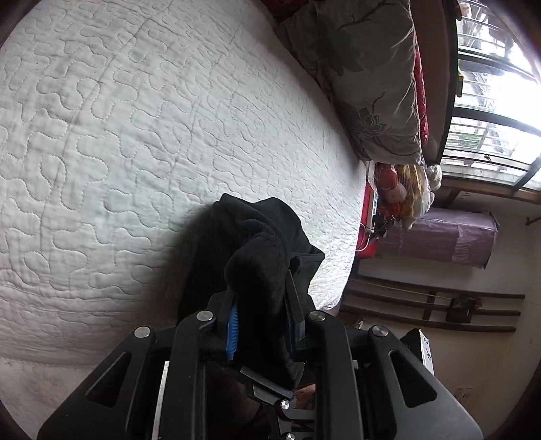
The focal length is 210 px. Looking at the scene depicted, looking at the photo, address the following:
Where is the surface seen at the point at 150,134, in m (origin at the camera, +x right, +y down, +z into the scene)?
(-0.088, -0.070, 0.139)

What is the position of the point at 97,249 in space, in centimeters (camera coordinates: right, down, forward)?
(-12.0, 2.0, 11.7)

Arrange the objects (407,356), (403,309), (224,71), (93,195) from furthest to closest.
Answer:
1. (403,309)
2. (224,71)
3. (93,195)
4. (407,356)

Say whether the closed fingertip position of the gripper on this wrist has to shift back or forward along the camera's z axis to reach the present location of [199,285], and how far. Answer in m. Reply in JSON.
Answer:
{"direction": "forward", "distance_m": 0.044}

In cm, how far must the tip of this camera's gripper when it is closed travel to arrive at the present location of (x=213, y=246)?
6.2

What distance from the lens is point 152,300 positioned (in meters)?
0.16

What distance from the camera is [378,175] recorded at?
1049 mm

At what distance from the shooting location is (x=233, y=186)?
22.3cm

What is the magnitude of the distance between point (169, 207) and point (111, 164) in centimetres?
6.3

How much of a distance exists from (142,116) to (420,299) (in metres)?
2.87

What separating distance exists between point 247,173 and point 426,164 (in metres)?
1.45

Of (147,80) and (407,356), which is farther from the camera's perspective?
(147,80)

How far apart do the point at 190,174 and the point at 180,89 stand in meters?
0.08

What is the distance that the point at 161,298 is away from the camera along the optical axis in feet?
0.54

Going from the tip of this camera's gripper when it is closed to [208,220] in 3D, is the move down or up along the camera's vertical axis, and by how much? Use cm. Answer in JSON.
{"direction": "up", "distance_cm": 3.6}

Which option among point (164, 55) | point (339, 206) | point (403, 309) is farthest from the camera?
point (403, 309)

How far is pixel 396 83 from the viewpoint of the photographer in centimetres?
30.3

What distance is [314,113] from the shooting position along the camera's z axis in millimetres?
374

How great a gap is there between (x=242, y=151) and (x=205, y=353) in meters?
0.21

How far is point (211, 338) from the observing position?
69mm

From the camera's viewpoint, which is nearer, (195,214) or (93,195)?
(93,195)

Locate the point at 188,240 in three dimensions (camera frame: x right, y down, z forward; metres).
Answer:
(-0.067, 0.017, 0.184)

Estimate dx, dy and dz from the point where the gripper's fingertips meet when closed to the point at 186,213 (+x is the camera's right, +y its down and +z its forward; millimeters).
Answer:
(-67, -43, 49)

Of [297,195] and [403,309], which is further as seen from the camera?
[403,309]

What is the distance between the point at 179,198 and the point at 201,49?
16.5 centimetres

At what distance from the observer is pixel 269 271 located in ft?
0.32

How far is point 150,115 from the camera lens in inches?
5.37
